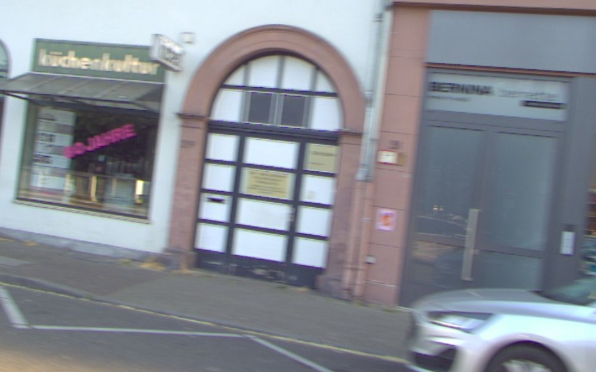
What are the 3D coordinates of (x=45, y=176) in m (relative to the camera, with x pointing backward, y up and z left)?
(-11.43, 0.16, 4.66)

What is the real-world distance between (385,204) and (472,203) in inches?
49.9

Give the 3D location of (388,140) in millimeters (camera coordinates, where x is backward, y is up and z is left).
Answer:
(-9711, 666, -1359)

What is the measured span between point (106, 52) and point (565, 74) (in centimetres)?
736

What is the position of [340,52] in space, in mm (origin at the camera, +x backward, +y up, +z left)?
(-9900, 1991, -637)

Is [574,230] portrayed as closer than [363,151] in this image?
Yes

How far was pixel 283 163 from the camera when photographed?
10.3m

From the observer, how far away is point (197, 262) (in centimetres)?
1051

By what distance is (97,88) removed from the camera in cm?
1034

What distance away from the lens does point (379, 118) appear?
31.6ft

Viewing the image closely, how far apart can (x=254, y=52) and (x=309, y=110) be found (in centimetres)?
128

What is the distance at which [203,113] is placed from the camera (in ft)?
34.3

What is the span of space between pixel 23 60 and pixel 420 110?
23.3 ft

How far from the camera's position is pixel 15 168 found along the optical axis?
37.0 feet

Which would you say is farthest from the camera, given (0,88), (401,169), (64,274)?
(0,88)

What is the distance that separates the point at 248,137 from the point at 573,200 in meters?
4.97

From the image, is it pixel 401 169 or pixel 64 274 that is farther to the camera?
pixel 401 169

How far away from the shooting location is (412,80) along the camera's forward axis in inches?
380

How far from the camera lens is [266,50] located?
33.7 ft

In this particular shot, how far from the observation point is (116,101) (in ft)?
31.9

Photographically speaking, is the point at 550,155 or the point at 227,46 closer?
the point at 550,155

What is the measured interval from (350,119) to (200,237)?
3155 millimetres

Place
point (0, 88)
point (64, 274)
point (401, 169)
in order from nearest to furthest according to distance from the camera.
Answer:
point (64, 274) → point (401, 169) → point (0, 88)
